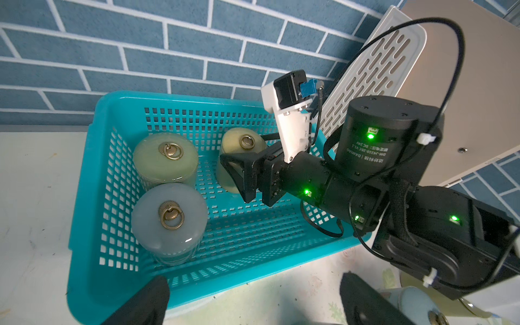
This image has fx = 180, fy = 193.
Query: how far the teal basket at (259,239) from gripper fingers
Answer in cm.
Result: ~22.7cm
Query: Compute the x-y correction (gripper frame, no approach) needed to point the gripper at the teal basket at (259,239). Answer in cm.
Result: 0.8cm to the right, 14.9cm down
